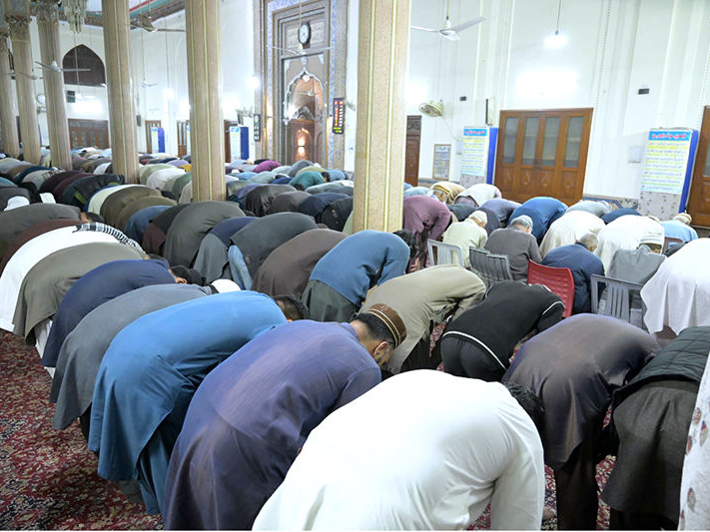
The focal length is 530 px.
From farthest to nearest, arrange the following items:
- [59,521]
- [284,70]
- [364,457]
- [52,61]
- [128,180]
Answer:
[284,70]
[52,61]
[128,180]
[59,521]
[364,457]

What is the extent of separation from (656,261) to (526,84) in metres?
7.19

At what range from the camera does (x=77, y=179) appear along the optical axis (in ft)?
23.7

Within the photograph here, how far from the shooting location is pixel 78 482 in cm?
239

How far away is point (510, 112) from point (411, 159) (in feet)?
8.76

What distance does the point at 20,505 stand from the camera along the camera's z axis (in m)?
2.23

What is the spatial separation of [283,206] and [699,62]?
6.55 metres

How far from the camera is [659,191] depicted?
817 centimetres

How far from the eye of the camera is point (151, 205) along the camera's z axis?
17.5 ft

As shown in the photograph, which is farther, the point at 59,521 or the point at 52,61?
the point at 52,61

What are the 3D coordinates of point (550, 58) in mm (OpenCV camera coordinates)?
(3469, -3681, 9412)

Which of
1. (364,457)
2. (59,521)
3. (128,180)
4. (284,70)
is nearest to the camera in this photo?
(364,457)

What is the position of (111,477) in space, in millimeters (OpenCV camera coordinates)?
(-883, 768, 1930)

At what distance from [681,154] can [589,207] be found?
2732 mm

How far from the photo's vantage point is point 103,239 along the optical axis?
357cm

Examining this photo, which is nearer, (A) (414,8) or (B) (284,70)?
(A) (414,8)

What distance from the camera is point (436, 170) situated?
38.1 feet

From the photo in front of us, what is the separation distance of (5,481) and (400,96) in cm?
334

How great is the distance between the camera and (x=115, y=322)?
218 centimetres

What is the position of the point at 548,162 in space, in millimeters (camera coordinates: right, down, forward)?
(3624, -1942, 9935)

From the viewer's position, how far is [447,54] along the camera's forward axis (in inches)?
430

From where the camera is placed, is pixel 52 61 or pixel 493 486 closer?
pixel 493 486

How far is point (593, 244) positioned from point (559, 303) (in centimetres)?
206
